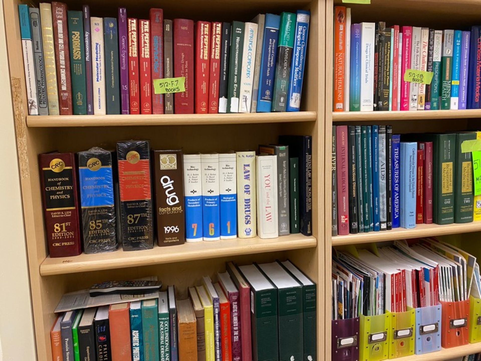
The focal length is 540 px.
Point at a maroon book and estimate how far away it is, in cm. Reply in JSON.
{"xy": [60, 203], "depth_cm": 129.9}
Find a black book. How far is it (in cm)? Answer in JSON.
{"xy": [352, 179], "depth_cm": 143.1}
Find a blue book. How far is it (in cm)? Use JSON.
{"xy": [375, 178], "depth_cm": 145.4}
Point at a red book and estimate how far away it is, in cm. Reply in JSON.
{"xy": [342, 180], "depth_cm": 142.0}
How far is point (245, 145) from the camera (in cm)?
160.0
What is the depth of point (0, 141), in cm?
112.3
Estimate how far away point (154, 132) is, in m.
1.530
